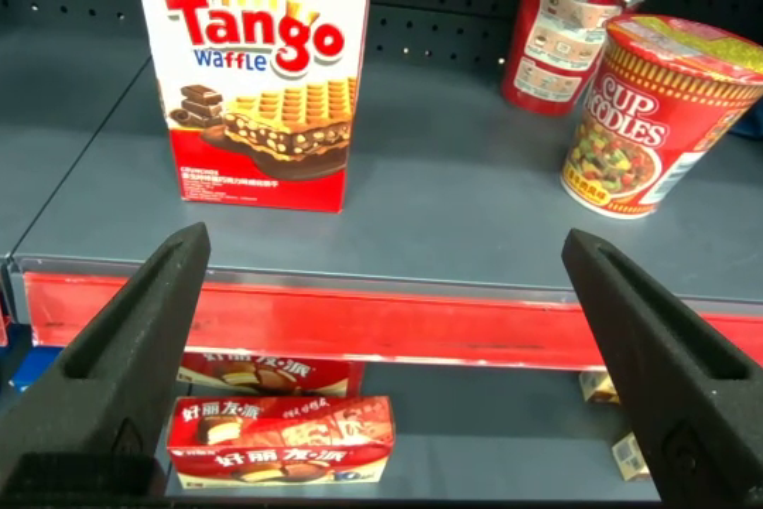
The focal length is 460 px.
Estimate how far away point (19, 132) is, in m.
0.321
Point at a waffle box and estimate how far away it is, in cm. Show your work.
Location: (260, 92)
Opposite edges: (163, 106), (355, 106)
Size in pixels = 355 - 163 = 192 px
True size ~ 10.3 cm
Distance from the camera = focal length * true size / size in pixels = 460 * 10.3 / 192 = 24.7 cm
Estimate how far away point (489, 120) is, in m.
0.415
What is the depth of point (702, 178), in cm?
38.7
